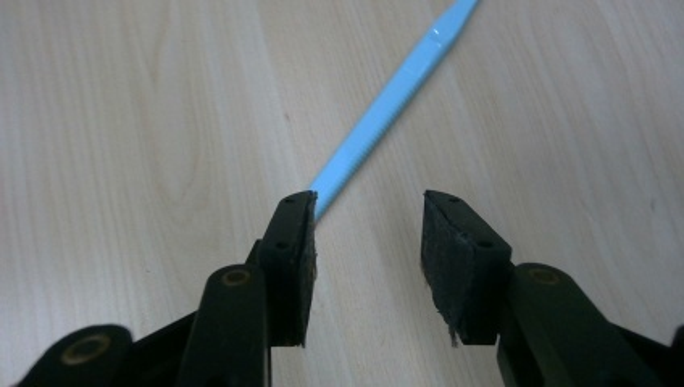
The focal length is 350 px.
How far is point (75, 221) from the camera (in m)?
0.199
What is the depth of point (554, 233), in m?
0.138
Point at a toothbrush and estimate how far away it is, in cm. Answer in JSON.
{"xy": [436, 44], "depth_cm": 15.0}
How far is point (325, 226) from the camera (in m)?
0.162
